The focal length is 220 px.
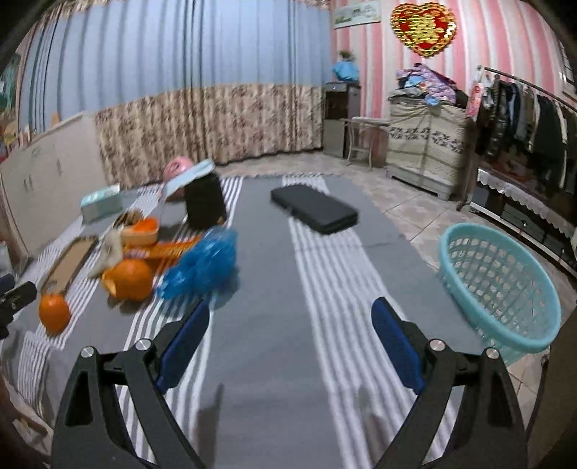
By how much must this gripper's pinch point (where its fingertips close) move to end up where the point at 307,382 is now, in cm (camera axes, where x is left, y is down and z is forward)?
(-1.1, 6.7, 0.3)

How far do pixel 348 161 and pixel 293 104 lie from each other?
1.04 meters

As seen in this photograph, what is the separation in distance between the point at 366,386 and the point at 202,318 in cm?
12.2

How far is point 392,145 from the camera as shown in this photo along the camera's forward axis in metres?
1.91

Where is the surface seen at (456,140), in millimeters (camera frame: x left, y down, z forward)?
(-1413, -808, 1350)

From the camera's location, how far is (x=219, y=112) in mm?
2088

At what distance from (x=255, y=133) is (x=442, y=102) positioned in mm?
2081

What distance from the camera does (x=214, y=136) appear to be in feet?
7.21

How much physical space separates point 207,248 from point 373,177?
2.18 meters

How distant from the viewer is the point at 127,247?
23.9 centimetres

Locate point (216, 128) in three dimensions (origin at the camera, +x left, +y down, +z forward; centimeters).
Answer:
(81.1, -120.0, 217.1)

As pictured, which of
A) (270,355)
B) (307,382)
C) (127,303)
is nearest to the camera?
(307,382)

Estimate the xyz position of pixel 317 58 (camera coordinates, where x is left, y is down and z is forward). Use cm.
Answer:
(-38.0, -241.0, 228.1)

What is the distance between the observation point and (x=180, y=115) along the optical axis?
6.018ft

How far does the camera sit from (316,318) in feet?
0.61

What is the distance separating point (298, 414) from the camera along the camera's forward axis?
0.11 meters

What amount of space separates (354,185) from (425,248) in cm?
87.5

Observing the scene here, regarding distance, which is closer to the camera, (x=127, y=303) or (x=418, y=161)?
(x=127, y=303)

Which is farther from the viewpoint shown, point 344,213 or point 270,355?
point 344,213

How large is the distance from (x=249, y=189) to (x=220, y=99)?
220.8 cm

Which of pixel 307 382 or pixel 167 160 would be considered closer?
pixel 307 382

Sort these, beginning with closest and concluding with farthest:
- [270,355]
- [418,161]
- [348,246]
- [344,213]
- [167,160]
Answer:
[270,355] < [348,246] < [344,213] < [418,161] < [167,160]

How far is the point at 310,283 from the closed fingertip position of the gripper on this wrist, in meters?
0.10

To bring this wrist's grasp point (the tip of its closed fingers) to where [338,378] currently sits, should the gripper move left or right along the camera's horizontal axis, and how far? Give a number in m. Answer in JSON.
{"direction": "right", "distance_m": 0.034}

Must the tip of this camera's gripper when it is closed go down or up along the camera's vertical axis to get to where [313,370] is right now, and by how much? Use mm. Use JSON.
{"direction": "down", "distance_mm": 62}

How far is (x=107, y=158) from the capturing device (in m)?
1.52

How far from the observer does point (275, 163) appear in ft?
7.98
